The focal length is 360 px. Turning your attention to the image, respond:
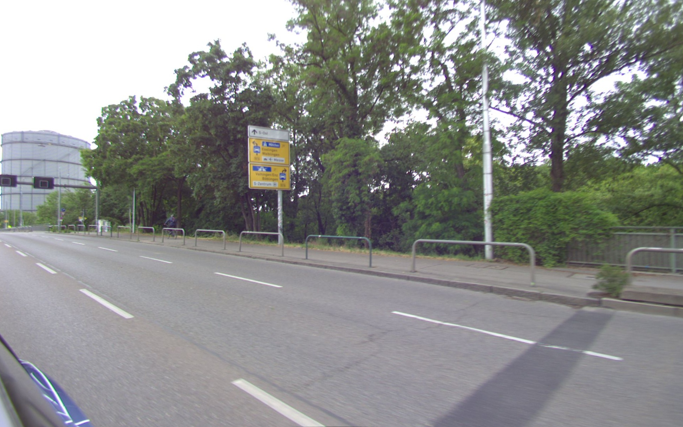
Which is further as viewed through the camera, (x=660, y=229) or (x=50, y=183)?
(x=50, y=183)

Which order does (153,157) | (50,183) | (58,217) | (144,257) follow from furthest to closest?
(58,217)
(50,183)
(153,157)
(144,257)

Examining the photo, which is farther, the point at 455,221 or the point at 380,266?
the point at 455,221

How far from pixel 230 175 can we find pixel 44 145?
22.7 m

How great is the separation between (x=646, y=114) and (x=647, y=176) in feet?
113

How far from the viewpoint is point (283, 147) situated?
1930 centimetres

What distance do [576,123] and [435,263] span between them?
972 centimetres

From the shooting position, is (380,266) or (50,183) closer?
(380,266)

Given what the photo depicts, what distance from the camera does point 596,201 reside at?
10.5 meters

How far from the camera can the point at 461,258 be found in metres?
12.4

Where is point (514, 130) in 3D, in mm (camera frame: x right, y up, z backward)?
(7956, 3694, -16484)

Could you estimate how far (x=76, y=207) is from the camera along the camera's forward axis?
2537 inches

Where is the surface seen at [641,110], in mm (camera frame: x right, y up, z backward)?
(10533, 3515, -12627)

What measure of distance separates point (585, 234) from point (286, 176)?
13.6m

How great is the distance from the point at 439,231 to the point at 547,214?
414cm

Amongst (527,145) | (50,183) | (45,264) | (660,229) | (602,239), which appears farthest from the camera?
(50,183)

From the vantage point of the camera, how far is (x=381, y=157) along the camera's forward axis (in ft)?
53.7

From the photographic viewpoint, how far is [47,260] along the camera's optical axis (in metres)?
12.6

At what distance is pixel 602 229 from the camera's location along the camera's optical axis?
10.3 m

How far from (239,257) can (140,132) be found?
71.5 ft

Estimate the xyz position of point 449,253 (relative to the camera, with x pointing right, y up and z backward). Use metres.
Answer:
(4.60, -1.66, -15.24)

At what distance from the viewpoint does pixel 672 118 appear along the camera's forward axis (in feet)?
38.4

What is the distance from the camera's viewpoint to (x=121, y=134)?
28.8m
